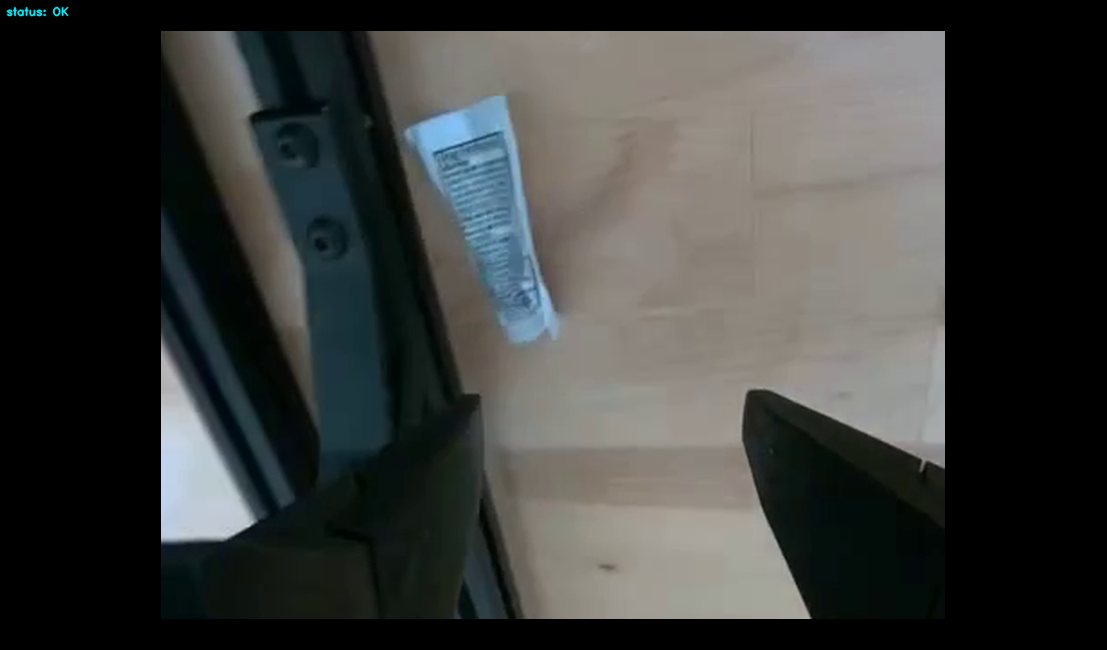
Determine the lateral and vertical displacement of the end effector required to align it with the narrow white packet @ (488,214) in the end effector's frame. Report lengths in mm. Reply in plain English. 26 mm to the left and 29 mm up, then it's aligned.
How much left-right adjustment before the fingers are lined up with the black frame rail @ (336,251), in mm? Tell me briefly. About 57 mm to the left.
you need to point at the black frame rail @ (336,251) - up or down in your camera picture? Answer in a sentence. Move the hand up.
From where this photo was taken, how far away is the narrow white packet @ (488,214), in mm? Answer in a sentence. It's roughly 141 mm from the lens.
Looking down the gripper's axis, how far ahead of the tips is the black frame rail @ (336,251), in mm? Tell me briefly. Around 25 mm forward.
